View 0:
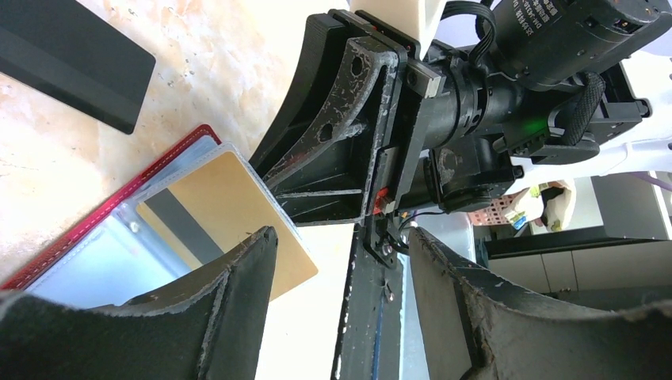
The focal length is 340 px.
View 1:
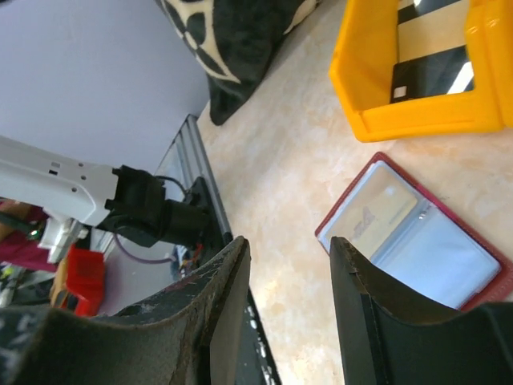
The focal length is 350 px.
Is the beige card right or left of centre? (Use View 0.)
Left
